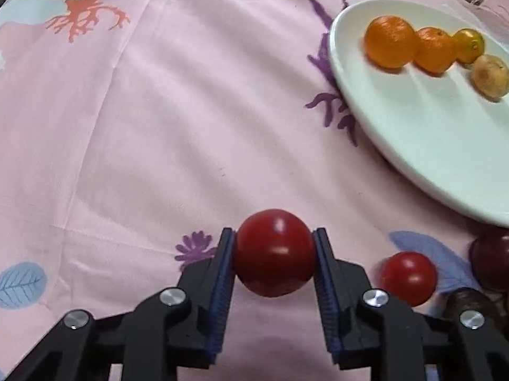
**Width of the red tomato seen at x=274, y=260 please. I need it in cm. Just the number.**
2.9

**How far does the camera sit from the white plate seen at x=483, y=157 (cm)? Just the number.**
22.1

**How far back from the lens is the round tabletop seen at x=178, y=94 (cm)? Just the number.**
22.3

